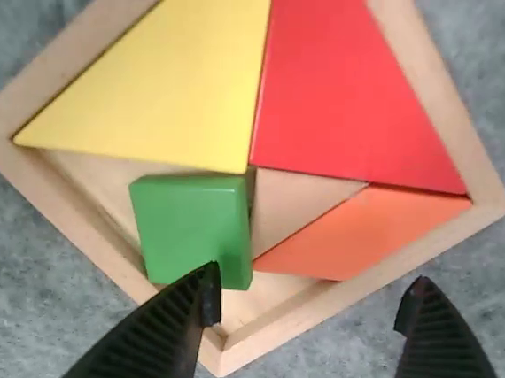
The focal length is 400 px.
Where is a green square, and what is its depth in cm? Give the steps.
Location: (194, 226)
Edge pixels: (138, 233), (250, 231)
Size in the image = √((250 − 138)² + (233 − 231)²) = 112 px
Real size ≈ 3.7 cm
Depth = focal length × real size / size in the image = 400 × 3.7 / 112 = 13.2 cm
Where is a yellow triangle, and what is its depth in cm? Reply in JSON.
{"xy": [167, 88], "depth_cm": 11.7}
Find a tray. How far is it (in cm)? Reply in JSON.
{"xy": [361, 280], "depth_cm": 14.1}
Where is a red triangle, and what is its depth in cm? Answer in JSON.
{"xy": [343, 88], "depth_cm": 11.7}
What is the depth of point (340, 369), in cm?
17.0
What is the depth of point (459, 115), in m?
0.118
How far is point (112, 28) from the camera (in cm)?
11.2
